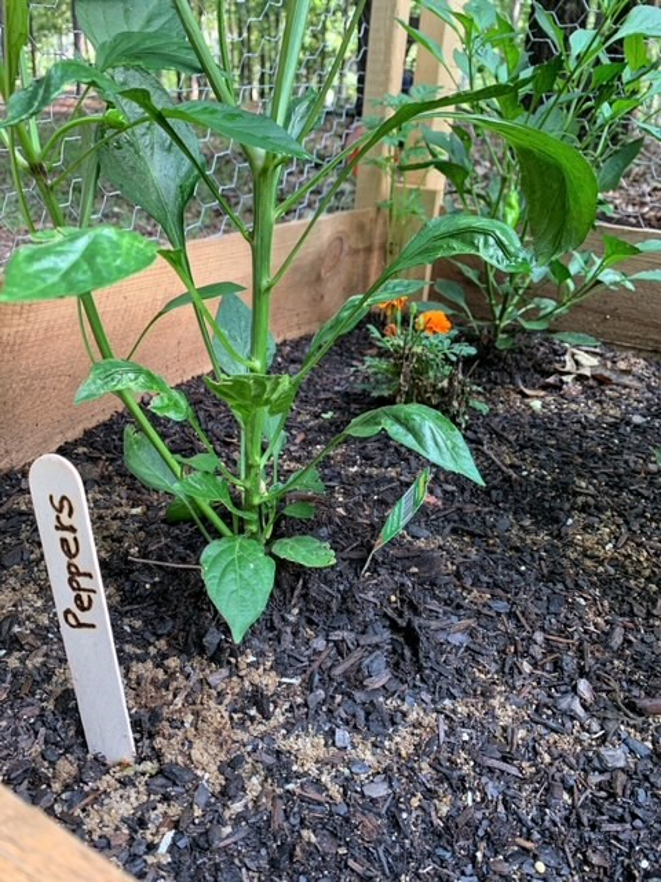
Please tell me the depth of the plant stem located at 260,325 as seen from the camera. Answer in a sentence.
The z-distance from the camera to the plant stem located at 260,325 is 60.0 cm.

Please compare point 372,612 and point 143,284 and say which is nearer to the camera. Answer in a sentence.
Comparing point 372,612 with point 143,284, the nearer to the camera is point 372,612.

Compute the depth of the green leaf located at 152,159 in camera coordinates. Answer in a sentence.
In camera coordinates, the green leaf located at 152,159 has a depth of 58.8 cm.

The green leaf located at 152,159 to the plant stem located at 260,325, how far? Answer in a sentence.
The 3D distance between the green leaf located at 152,159 and the plant stem located at 260,325 comes to 9.8 cm.

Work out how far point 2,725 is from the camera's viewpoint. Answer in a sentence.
The distance from the camera to point 2,725 comes out to 58.1 cm.

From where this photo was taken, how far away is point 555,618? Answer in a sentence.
Point 555,618 is at a depth of 67.4 cm.

